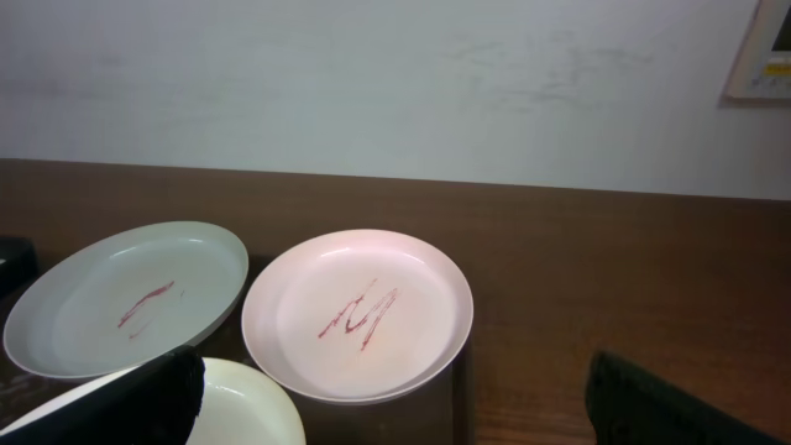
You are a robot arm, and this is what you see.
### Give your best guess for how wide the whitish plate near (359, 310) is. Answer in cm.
Approximately 18.3 centimetres

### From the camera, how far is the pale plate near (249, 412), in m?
Approximately 0.261 metres

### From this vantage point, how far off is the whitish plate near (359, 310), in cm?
Approximately 34.6 centimetres

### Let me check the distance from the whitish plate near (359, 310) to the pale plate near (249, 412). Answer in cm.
Approximately 11.7 centimetres

